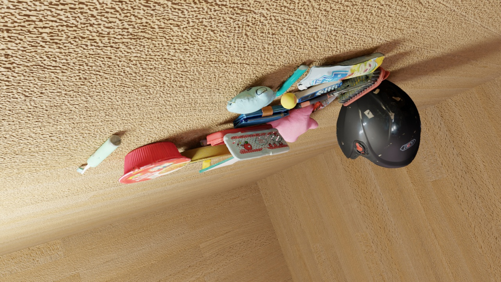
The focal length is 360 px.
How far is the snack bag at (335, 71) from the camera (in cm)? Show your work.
Edge pixels: (299, 81), (383, 60)
Real size parallel to the image plane ≈ 19.6 cm
Apparent size = √((383 - 299)² + (81 - 60)²) = 87 px
Depth = focal length × real size / apparent size = 360 × 19.6 / 87 = 81.1 cm
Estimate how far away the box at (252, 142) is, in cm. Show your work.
Edge pixels: (208, 143), (279, 132)
Real size parallel to the image plane ≈ 19.5 cm
Apparent size = √((279 - 208)² + (143 - 132)²) = 72 px
Depth = focal length × real size / apparent size = 360 × 19.5 / 72 = 97.5 cm
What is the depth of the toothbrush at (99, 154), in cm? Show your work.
Edge pixels: (80, 173), (119, 136)
Real size parallel to the image plane ≈ 12.2 cm
Apparent size = √((119 - 80)² + (173 - 136)²) = 54 px
Depth = focal length × real size / apparent size = 360 × 12.2 / 54 = 81.3 cm
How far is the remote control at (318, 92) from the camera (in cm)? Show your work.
Edge pixels: (296, 98), (342, 81)
Real size parallel to the image plane ≈ 12.5 cm
Apparent size = √((342 - 296)² + (98 - 81)²) = 49 px
Depth = focal length × real size / apparent size = 360 × 12.5 / 49 = 91.8 cm
